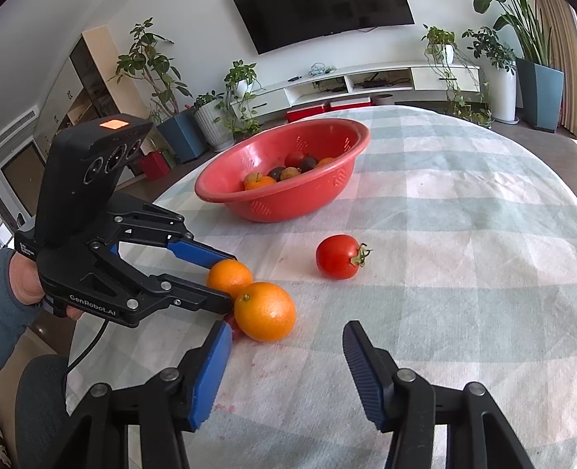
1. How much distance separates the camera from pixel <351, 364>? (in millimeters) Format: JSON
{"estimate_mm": 98}
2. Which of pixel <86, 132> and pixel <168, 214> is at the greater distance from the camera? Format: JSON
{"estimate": "pixel <168, 214>"}
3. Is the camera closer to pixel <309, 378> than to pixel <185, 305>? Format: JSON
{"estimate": true}
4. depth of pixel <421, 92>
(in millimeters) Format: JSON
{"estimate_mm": 1694}
